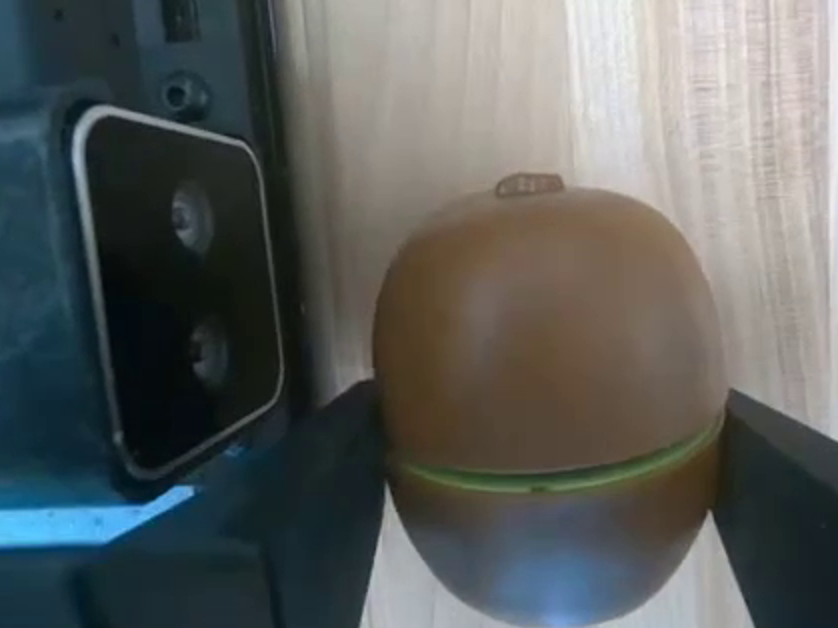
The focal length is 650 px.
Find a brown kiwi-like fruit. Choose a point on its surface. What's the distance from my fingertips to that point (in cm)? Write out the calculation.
Where the fingertips would meet: pixel (559, 424), depth ≈ 10.9 cm
Brown kiwi-like fruit: pixel (549, 361), depth ≈ 7.7 cm
Forward = object depth - fingertip depth = 7.7 - 10.9 = -3.2 cm
Right of the fingertips ≈ -0.4 cm
Down from the fingertips ≈ -1.3 cm
Distance = √(forward² + right² + down²) = √((-3.2)² + (-0.4)² + (-1.3)²) = 3.5 cm
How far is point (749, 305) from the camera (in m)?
0.12
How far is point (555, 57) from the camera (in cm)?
11.7
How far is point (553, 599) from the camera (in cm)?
8.8
